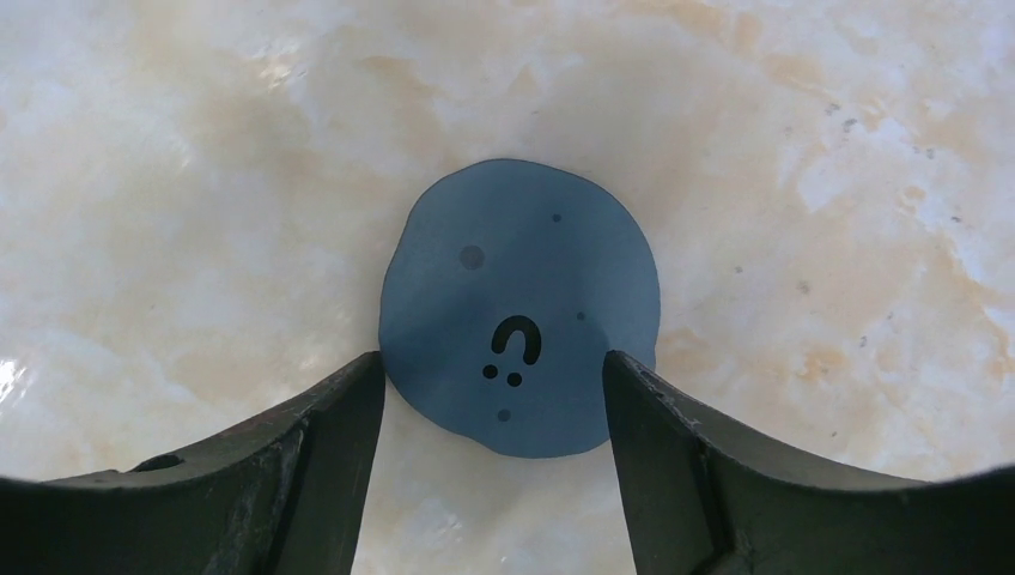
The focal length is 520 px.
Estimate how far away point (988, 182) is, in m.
0.159
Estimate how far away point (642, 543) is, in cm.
10.9
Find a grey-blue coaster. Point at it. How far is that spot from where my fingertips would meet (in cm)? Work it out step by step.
Where the fingertips would meet: pixel (494, 362), depth ≈ 14.9 cm
Grey-blue coaster: pixel (520, 292), depth ≈ 15.0 cm
Ahead = object depth − fingertip depth = 15.0 − 14.9 = 0.1 cm
Right of the fingertips ≈ 0.7 cm
Down from the fingertips ≈ -2.0 cm
Straight-line distance = √(ahead² + right² + down²) = √(0.1² + 0.7² + (-2.0)²) = 2.1 cm
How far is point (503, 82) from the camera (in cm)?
14.6
